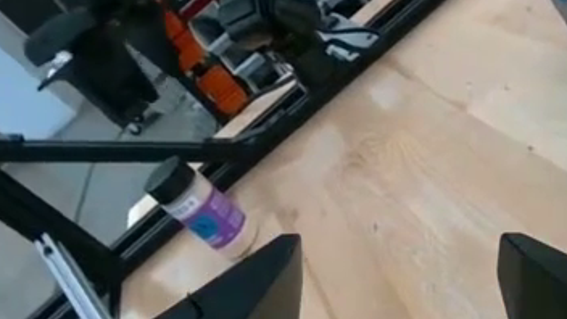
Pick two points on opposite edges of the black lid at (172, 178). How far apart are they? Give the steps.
Real size ≈ 4.1 cm
Edge pixels: (154, 197), (186, 165)
Size in the image = √((186 − 154)² + (197 − 165)²) = 45 px
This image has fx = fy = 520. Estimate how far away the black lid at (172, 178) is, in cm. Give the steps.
Depth = focal length × real size / size in the image = 520 × 4.1 / 45 = 47.4 cm
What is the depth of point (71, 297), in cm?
58.0
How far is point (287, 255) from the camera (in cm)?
9.1
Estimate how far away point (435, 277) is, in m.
0.35
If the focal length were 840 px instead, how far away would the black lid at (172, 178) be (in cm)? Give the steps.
Depth = focal length × real size / size in the image = 840 × 4.1 / 45 = 76.5 cm
